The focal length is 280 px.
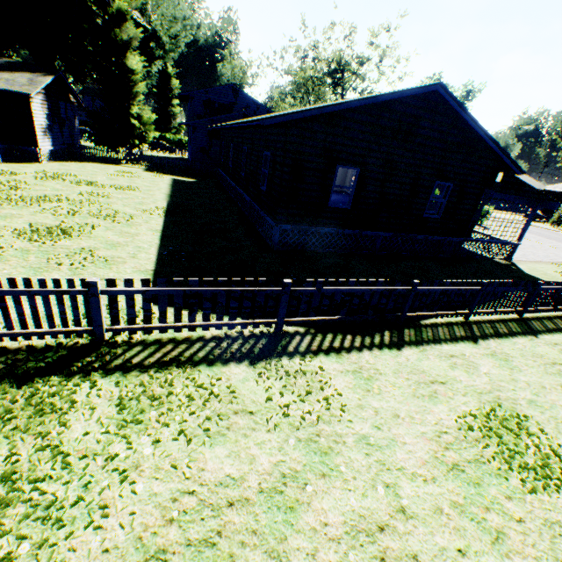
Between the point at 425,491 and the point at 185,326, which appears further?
the point at 185,326

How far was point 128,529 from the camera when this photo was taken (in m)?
2.92

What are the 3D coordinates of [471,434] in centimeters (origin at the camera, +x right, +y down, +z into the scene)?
(320, 256, 470)

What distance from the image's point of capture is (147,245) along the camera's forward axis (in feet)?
32.6

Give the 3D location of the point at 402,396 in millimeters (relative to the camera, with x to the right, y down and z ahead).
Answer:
(2267, 2153, 5238)

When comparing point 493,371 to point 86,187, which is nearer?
point 493,371

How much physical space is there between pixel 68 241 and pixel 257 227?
762 cm

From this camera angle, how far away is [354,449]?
412 centimetres

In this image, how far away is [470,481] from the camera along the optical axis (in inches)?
156

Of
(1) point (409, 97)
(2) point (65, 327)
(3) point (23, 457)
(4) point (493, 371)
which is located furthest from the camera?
(1) point (409, 97)

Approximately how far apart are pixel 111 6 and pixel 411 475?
3772 cm

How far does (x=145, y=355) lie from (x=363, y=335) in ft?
15.8

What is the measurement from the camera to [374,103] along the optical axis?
10148 millimetres

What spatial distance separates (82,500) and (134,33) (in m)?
35.5

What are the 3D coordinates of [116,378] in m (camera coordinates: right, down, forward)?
(-2.69, 1.60, 4.59)

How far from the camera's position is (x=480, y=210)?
14.1 m

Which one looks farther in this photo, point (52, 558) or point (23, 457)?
point (23, 457)

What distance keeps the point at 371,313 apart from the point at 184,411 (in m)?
4.96

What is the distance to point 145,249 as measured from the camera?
9.55 metres

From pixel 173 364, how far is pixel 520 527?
5.39m

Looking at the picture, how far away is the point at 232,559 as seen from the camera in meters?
2.83

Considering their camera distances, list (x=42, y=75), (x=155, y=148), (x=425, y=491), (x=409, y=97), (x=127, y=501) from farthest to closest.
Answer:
(x=155, y=148)
(x=42, y=75)
(x=409, y=97)
(x=425, y=491)
(x=127, y=501)

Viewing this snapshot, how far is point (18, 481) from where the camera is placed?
10.3ft
